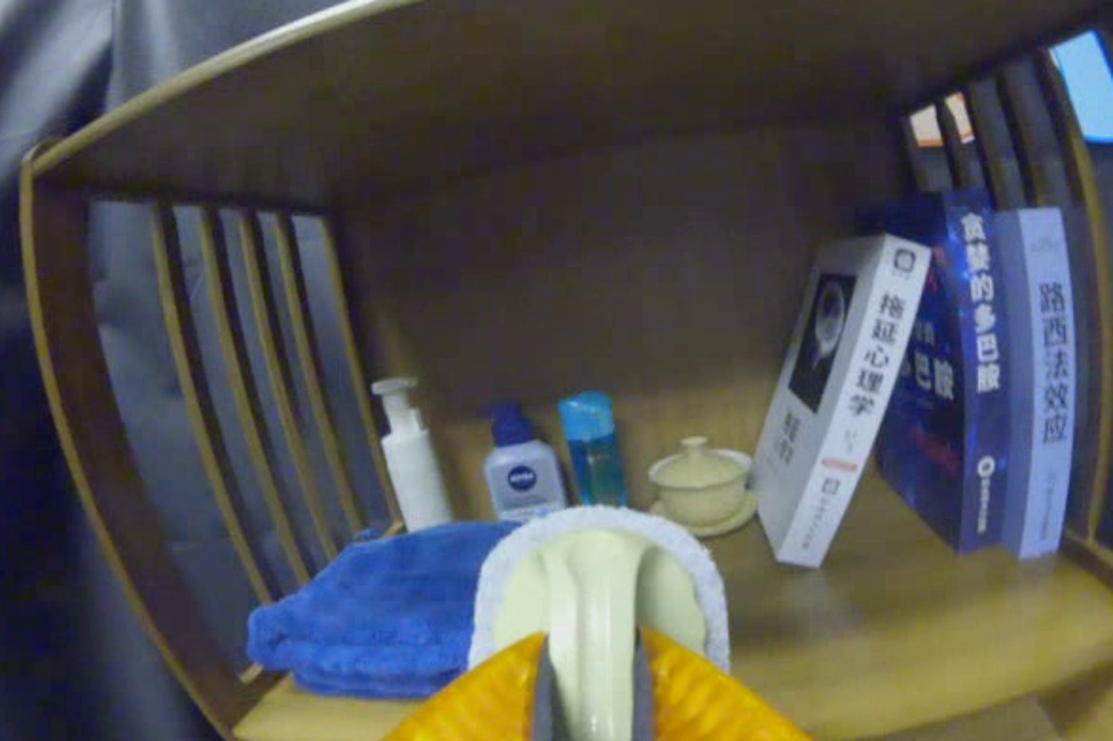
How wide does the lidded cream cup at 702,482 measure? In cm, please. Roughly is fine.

Approx. 8 centimetres.

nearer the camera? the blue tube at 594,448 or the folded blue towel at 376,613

The folded blue towel.

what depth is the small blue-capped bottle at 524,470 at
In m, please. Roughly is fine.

Approx. 0.49 metres.

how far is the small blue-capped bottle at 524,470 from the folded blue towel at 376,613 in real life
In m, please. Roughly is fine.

Approx. 0.20 metres.

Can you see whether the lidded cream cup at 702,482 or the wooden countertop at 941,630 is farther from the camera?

The lidded cream cup.

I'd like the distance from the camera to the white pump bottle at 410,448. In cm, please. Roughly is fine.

Approx. 50 centimetres.

